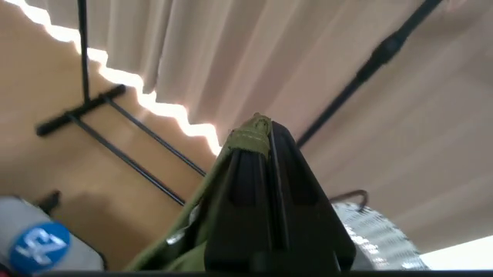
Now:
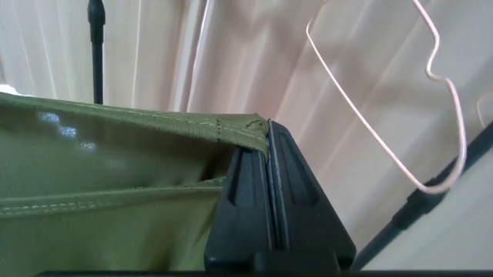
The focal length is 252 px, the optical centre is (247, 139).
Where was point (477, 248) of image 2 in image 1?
[419, 141]
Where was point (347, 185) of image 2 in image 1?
[325, 79]
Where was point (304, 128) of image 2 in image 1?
[295, 16]
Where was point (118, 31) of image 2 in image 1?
out of view
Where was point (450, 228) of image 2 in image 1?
[403, 123]
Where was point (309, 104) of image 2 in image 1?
out of view
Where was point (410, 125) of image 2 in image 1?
[393, 16]
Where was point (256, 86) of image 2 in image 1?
out of view
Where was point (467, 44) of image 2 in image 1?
out of view
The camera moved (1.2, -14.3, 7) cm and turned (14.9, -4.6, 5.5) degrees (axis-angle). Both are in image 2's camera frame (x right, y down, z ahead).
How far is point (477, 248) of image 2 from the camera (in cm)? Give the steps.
Match in image 1: (419, 141)
Lens distortion: small
Without the rotation = (419, 141) rotated by (-14.9, 4.6, -5.5) degrees = (459, 191)
Parallax in y = 191 - 248 = -57 px
Pixels from centre = 191 - 139 = 52 px
Depth = (focal length * move down - pixels from centre * move ahead) / parallax = (252 * (-14.3) - 52 * 7) / (-57) = (-3603.6 - 364) / (-57) = -3967.6 / (-57) = 69.6 cm
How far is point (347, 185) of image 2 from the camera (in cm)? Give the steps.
Match in image 1: (325, 79)
Lens distortion: small
Without the rotation = (325, 79) rotated by (-14.9, 4.6, -5.5) degrees = (342, 137)
Parallax in y = 137 - 185 = -48 px
Pixels from centre = 137 - 139 = -2 px
Depth = (focal length * move down - pixels from centre * move ahead) / parallax = (252 * (-14.3) - (-2) * 7) / (-48) = (-3603.6 - (-14)) / (-48) = -3589.6 / (-48) = 74.8 cm
